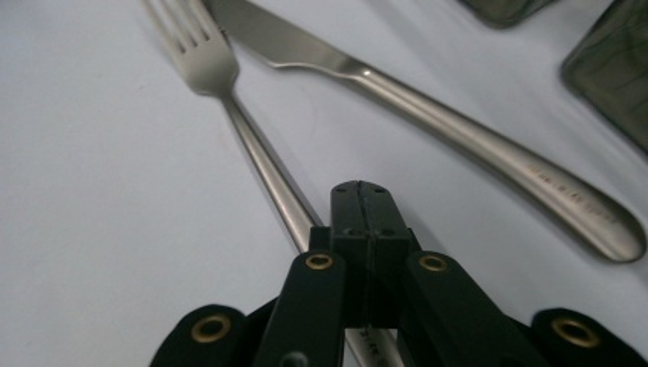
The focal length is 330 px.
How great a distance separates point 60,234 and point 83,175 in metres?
0.024

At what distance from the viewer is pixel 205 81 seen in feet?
0.448

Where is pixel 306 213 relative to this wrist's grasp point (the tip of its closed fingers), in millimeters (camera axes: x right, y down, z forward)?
(-15, 4, 3)

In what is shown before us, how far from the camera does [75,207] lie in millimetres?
125

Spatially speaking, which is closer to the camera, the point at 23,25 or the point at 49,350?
the point at 49,350

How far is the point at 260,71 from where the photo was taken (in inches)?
5.43

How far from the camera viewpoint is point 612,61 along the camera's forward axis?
0.341 ft

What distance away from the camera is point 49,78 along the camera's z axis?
150mm

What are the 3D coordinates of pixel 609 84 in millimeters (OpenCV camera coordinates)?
(94, -32, 108)

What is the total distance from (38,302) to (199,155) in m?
0.074

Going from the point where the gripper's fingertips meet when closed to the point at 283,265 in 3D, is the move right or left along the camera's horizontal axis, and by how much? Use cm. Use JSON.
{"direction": "left", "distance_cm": 2.2}

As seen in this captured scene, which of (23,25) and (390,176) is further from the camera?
(23,25)

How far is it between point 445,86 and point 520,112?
2.8cm

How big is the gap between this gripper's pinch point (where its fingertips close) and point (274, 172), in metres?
0.030

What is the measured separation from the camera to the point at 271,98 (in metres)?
0.133

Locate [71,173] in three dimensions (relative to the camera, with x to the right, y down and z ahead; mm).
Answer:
(-100, -4, 131)

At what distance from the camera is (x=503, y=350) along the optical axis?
1.86 inches

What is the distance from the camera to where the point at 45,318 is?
0.112m

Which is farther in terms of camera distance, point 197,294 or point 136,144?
point 136,144

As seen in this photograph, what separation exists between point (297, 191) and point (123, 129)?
0.079 meters

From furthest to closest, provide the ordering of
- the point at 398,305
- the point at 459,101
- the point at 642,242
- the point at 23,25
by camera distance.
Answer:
the point at 23,25, the point at 459,101, the point at 642,242, the point at 398,305

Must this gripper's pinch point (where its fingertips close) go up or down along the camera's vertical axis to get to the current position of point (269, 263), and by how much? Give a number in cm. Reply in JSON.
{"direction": "down", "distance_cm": 2.0}

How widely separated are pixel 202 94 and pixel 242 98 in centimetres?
1.7

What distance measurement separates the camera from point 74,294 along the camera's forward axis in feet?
0.372

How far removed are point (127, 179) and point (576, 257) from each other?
157mm

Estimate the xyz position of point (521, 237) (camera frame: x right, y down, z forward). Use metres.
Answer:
(0.063, 0.017, 0.105)

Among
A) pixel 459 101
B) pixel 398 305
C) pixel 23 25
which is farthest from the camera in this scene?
pixel 23 25
